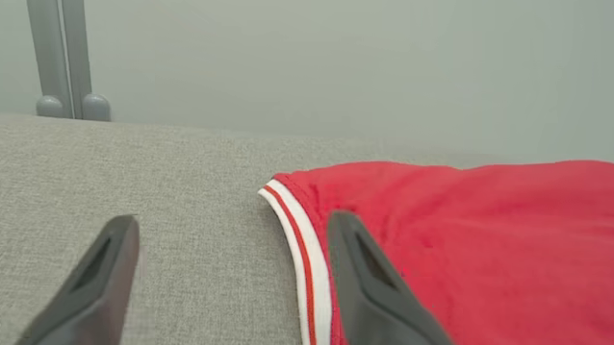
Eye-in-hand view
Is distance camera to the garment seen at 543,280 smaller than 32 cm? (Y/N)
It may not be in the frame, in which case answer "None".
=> Y
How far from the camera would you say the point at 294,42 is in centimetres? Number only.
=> 67.2
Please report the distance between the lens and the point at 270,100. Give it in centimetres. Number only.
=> 71.5
